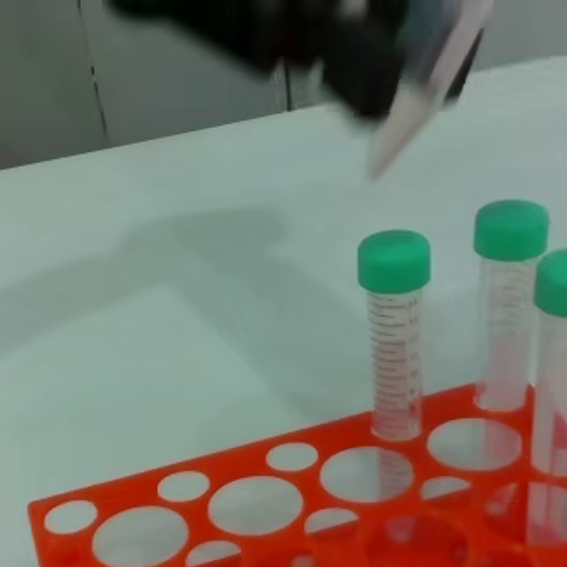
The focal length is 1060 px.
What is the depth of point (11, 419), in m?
0.485
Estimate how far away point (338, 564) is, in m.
0.306
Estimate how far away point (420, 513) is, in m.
0.320
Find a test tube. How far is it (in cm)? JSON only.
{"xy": [394, 258], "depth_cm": 30.5}
